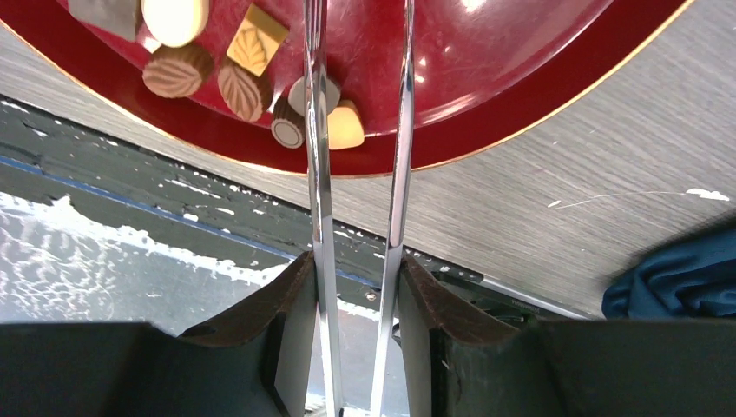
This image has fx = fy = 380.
* **point column 17, row 280 vs point column 698, row 230 farther:** point column 17, row 280
* **3D dist point column 515, row 117 to point column 698, row 230:** 19 cm
* **spatial distance point column 539, row 389 to point column 17, row 280:** 56 cm
* **sensor-to-point column 372, row 208 distance:** 28 cm
* **point column 652, row 122–point column 372, row 208 distance:** 17 cm
* **point column 548, row 96 depth:** 17 cm
